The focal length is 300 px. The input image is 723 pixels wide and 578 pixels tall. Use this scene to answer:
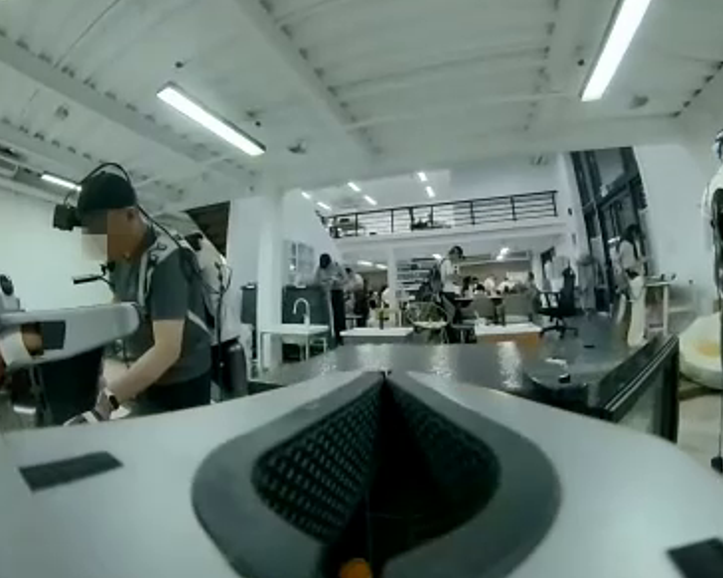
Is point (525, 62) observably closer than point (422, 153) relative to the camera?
Yes

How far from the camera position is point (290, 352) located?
3.968 m

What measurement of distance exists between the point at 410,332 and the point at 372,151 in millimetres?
2126

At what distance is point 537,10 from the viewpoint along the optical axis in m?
1.233

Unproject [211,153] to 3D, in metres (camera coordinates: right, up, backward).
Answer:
(-1.925, 1.609, -3.357)

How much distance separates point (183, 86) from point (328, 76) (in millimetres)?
1306

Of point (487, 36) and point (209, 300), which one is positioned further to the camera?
point (487, 36)

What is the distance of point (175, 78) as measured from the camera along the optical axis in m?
1.959

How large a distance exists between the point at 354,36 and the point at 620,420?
236.8 centimetres

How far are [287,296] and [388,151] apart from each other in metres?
2.270

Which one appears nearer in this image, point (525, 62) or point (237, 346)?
point (237, 346)

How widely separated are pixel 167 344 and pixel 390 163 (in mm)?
3153

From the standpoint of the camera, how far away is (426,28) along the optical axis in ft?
5.029

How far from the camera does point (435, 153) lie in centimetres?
322.1

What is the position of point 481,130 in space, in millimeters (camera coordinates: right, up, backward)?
(1331, 1739, -2857)

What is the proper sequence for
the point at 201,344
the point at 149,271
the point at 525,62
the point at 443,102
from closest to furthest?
the point at 149,271 → the point at 201,344 → the point at 525,62 → the point at 443,102

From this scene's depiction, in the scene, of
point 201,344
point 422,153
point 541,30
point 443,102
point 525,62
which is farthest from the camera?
point 422,153

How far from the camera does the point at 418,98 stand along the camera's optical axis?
236.5 centimetres

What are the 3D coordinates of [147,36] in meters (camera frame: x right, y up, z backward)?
(-1.610, 1.683, -1.459)

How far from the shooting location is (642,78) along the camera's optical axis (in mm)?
1602

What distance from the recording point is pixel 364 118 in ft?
8.892

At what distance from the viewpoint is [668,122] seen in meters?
2.094

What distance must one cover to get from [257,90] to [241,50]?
1.631 ft
